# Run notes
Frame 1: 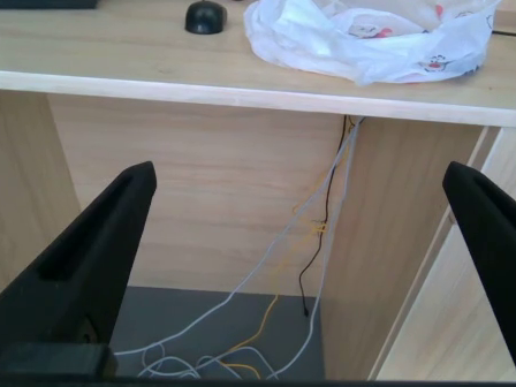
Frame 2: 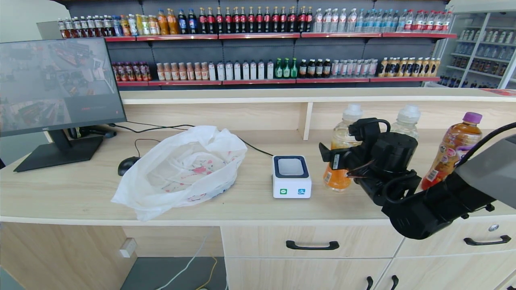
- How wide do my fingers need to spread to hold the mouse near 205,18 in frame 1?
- 54 mm.
